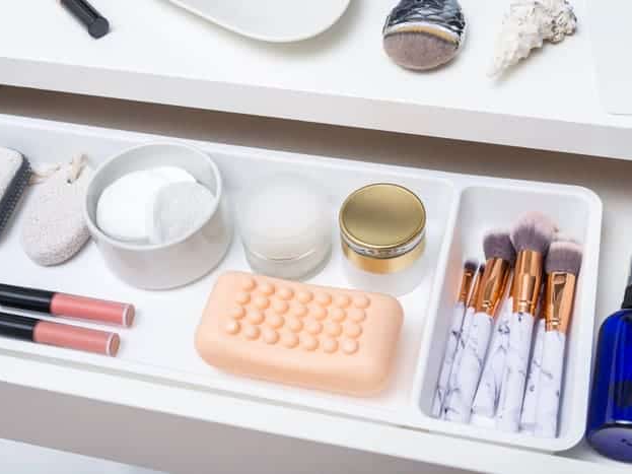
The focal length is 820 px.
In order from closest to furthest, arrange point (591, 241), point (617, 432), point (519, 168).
point (617, 432)
point (591, 241)
point (519, 168)

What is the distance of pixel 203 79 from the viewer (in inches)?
23.8

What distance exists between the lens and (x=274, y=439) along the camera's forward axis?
0.47 metres

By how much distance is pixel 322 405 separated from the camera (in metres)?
0.50

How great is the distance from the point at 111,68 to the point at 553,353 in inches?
14.9

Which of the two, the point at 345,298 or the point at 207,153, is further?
the point at 207,153

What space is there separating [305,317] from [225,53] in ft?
0.73

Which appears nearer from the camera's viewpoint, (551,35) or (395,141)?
(551,35)

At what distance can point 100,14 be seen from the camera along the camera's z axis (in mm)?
654

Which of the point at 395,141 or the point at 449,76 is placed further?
the point at 395,141

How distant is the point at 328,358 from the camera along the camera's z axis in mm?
515

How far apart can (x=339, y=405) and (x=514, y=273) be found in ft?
0.56

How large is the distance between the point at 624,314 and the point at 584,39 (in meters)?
0.21

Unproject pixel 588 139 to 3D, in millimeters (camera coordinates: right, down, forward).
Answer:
(187, -67, 557)

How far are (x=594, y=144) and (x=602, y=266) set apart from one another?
3.7 inches

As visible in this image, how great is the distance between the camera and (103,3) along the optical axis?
26.4 inches

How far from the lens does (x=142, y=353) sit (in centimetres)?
58

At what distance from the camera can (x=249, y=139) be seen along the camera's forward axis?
737 millimetres

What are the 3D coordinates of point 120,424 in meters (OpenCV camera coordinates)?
(-0.12, 0.12, 0.52)

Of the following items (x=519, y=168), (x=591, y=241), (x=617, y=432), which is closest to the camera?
(x=617, y=432)

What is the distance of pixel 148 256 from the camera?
0.57m

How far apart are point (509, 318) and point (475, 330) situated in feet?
0.08

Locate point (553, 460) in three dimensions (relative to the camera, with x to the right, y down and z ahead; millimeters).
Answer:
(130, 122, 444)
